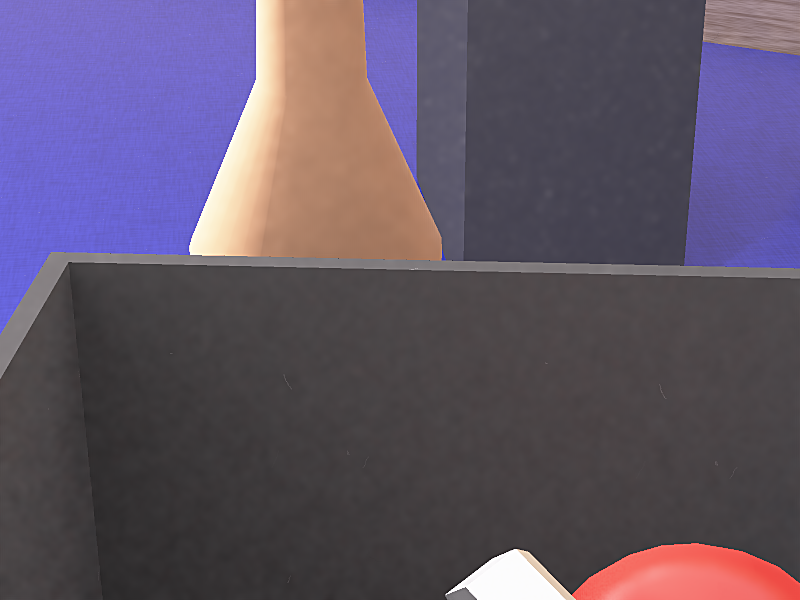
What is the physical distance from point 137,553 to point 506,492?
10.0 cm

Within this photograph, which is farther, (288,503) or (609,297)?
(288,503)

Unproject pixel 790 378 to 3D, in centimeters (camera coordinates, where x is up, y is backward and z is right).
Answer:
(-1.9, -39.3, 9.5)

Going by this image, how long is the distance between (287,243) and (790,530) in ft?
0.513

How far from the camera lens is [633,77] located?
2.198m

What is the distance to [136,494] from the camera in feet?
1.374

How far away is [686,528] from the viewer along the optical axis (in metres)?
0.414

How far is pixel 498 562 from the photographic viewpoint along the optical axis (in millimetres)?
294

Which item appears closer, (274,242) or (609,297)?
(609,297)

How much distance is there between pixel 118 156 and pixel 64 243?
1.266 ft

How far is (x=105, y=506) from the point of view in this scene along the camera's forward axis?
0.421 metres

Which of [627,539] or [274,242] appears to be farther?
[274,242]

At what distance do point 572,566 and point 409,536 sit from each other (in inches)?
1.71

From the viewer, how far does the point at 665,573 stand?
31.8cm

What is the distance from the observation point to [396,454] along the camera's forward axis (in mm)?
409

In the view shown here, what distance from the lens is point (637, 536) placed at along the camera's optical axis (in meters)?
0.416

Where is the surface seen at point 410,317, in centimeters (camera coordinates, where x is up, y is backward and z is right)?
(-0.4, -39.2, 0.3)

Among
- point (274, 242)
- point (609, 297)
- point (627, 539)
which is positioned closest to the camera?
point (609, 297)

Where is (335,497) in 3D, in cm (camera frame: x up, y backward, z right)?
(-5.1, -41.6, -1.7)

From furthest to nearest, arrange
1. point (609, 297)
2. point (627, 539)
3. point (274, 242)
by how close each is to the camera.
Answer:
point (274, 242), point (627, 539), point (609, 297)

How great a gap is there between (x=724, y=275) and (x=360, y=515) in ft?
0.370

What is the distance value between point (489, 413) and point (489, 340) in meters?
0.021

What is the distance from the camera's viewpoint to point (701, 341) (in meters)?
0.390
